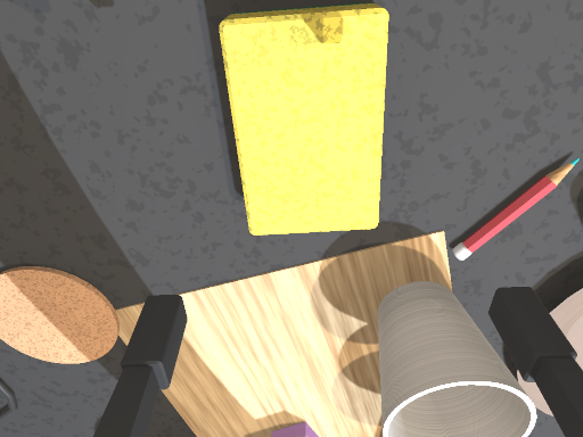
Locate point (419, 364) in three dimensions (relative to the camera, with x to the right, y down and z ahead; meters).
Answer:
(0.069, 0.078, 0.221)

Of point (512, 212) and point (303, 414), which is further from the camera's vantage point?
point (303, 414)

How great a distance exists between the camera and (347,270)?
27.8 centimetres

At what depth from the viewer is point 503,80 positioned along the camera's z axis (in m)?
0.212

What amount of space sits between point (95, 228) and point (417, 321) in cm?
20.9

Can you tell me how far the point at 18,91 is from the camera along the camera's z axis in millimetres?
216

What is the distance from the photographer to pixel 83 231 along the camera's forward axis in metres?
0.264

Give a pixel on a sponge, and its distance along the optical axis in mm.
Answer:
[308, 114], 191 mm

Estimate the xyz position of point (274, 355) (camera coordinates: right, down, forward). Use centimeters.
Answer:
(-1.3, 10.8, 32.4)

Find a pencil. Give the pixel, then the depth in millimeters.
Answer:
(511, 211), 245 millimeters

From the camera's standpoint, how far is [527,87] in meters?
0.214

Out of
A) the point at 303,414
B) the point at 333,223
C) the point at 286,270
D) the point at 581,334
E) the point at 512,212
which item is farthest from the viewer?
the point at 303,414

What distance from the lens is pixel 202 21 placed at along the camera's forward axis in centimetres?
19.8

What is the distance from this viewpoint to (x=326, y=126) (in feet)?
0.638

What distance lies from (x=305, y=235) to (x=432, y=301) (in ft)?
0.298

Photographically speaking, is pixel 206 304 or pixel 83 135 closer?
pixel 83 135

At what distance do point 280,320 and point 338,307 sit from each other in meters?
0.044

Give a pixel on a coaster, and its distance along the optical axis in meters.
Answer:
[55,315], 0.296 meters

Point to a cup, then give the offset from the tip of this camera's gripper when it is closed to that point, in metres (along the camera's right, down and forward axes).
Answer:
[440, 359], offset (0.067, 0.052, 0.111)

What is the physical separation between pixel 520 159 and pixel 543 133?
0.69 inches

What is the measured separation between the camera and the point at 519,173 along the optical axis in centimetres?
24.1
